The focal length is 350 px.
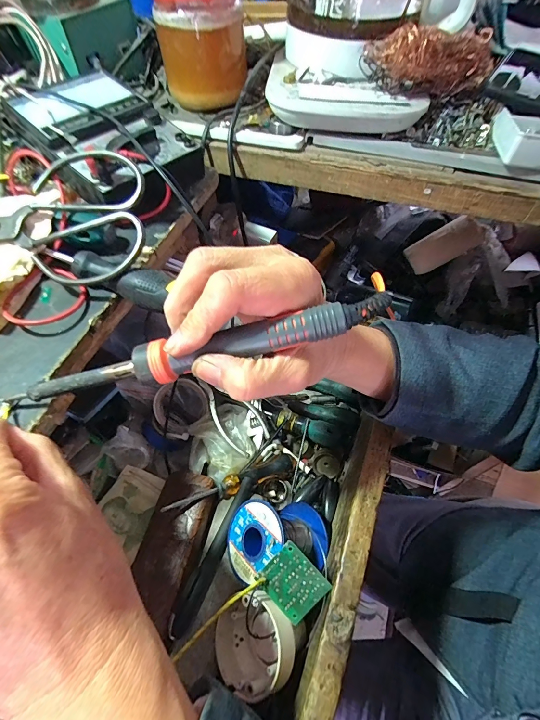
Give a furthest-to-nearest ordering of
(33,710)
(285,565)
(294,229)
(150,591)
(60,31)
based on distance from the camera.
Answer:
1. (294,229)
2. (60,31)
3. (150,591)
4. (285,565)
5. (33,710)

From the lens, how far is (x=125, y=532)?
0.333 m

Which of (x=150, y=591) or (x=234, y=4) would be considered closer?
(x=150, y=591)

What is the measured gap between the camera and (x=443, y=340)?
0.283m

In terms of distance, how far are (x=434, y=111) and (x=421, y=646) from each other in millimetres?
575

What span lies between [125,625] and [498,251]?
74.3 cm

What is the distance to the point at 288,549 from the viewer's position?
10.21 inches

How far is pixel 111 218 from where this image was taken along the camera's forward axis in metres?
0.254

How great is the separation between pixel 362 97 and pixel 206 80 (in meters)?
0.175

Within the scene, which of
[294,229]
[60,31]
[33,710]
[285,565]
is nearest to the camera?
[33,710]

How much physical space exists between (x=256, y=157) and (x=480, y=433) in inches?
13.79

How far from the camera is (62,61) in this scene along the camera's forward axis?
1.308 feet

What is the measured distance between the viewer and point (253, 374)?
185 millimetres

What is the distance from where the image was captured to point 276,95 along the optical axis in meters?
0.346

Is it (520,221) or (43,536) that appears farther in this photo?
(520,221)

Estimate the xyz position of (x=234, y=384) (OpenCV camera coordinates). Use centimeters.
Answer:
(-1.9, 1.3, 18.5)

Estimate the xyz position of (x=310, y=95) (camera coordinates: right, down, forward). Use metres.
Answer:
(0.040, -0.261, 0.341)

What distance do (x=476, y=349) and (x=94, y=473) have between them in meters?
0.366

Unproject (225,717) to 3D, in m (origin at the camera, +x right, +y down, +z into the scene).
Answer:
(-0.021, 0.172, 0.166)

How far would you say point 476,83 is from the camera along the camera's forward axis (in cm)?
34.7

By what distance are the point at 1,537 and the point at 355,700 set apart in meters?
0.420

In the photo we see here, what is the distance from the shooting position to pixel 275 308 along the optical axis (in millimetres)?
189

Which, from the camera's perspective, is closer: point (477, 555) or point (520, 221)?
point (520, 221)
